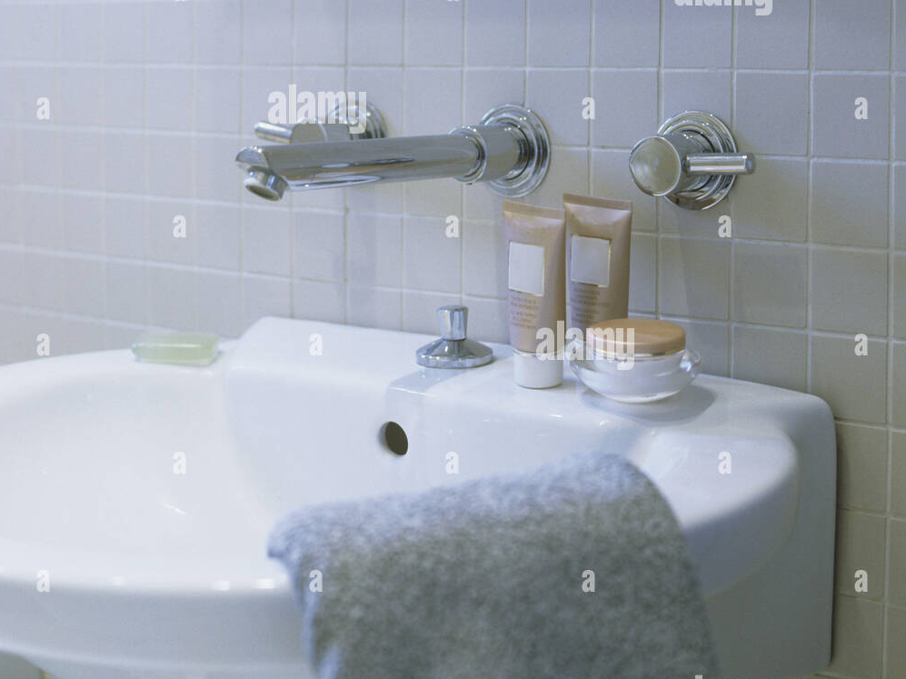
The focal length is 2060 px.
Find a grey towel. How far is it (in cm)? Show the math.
Position in the image: (500, 591)
Endpoints: (294, 591), (696, 591)
Span in pixels = 696 − 294 = 402 px
Actual span ≈ 18.7 cm
Depth = focal length × actual span ÷ span in pixels = 2060 × 18.7 ÷ 402 = 95.8 cm
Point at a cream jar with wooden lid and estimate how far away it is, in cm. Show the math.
Position in the image: (636, 359)
Endpoints: (572, 358), (701, 361)
Span in pixels = √((701 − 572)² + (361 − 358)²) = 129 px
Actual span ≈ 7.0 cm
Depth = focal length × actual span ÷ span in pixels = 2060 × 7.0 ÷ 129 = 111.8 cm
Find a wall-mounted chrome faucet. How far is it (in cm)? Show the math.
Position in the image: (400, 160)
Endpoints: (235, 160), (549, 149)
Span in pixels = √((549 − 235)² + (160 − 149)²) = 314 px
Actual span ≈ 18.4 cm
Depth = focal length × actual span ÷ span in pixels = 2060 × 18.4 ÷ 314 = 120.7 cm
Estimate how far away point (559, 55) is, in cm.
126.1
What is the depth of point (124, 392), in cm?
131.0
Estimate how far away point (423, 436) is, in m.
1.192
